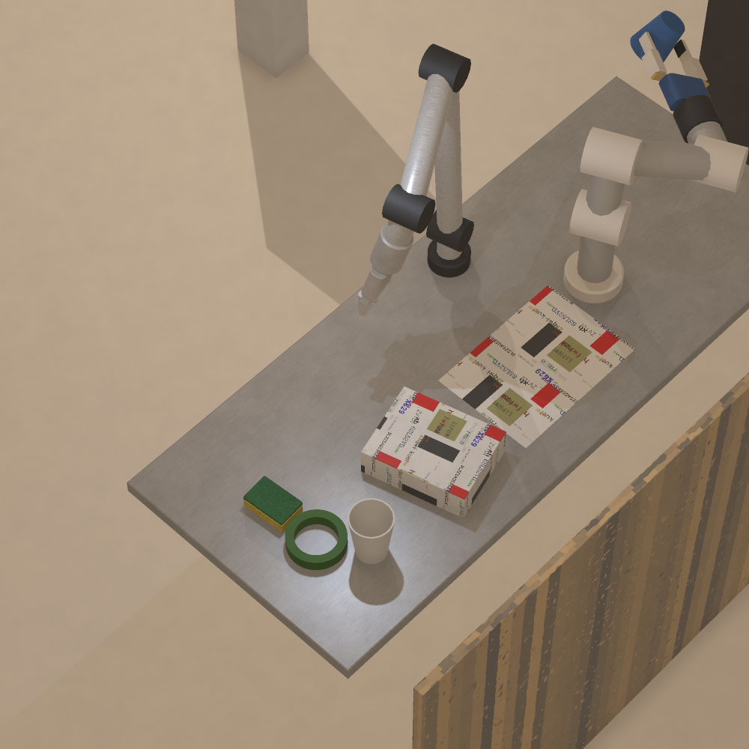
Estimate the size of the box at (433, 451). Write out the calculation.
Real size ≈ 21.0 cm
Edges: (378, 426), (488, 477)
Size in the image = √((488 − 378)² + (477 − 426)²) = 121 px
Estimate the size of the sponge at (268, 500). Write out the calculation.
Real size ≈ 9.2 cm
Edges: (251, 488), (293, 518)
Size in the image = √((293 − 251)² + (518 − 488)²) = 52 px
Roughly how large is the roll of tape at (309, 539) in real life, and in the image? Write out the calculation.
Real size ≈ 10.4 cm
Edges: (285, 539), (347, 539)
Size in the image = 347 − 285 = 62 px
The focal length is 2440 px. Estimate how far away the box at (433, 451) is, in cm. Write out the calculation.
Distance from the camera = focal length × real size / size in the image = 2440 × 21.0 / 121 = 423.5 cm
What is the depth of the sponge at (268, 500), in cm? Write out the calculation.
Distance from the camera = focal length × real size / size in the image = 2440 × 9.2 / 52 = 431.7 cm
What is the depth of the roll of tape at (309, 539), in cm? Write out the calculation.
Distance from the camera = focal length × real size / size in the image = 2440 × 10.4 / 62 = 409.3 cm
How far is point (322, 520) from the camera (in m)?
4.16
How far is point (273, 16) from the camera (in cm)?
554.6
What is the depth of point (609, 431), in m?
4.29
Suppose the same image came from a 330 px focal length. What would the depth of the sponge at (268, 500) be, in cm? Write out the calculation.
Distance from the camera = focal length × real size / size in the image = 330 × 9.2 / 52 = 58.4 cm
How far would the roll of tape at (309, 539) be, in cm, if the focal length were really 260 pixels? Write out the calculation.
Distance from the camera = focal length × real size / size in the image = 260 × 10.4 / 62 = 43.6 cm
